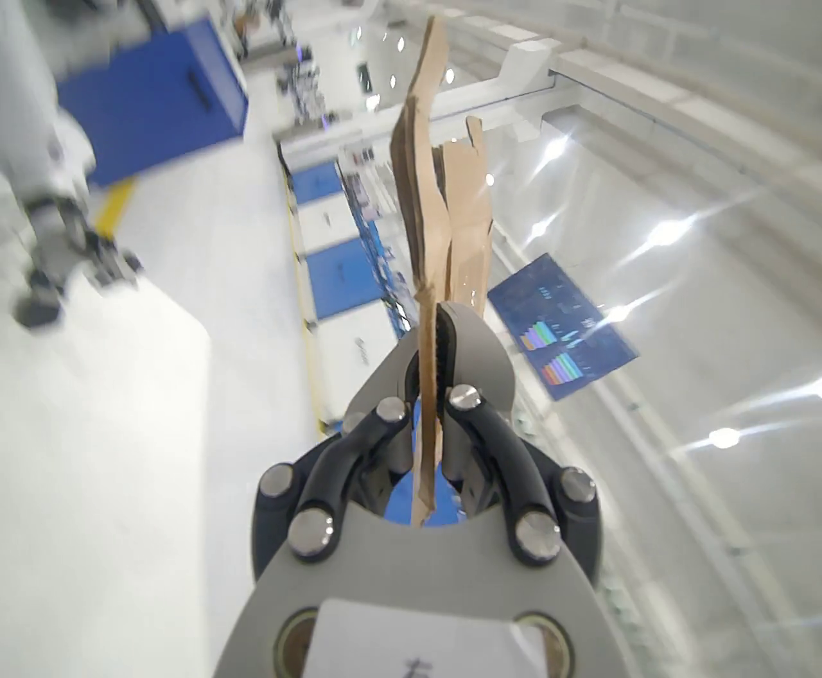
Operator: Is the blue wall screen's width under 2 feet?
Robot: no
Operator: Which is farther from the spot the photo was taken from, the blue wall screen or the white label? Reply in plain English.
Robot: Between the blue wall screen and the white label, the object deeper in the scene is the blue wall screen.
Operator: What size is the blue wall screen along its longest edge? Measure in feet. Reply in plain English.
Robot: The overall length of the blue wall screen works out to 6.1 feet.
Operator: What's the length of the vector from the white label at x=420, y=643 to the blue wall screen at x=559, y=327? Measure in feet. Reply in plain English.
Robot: The white label and the blue wall screen sit about 15.2 feet from each other.
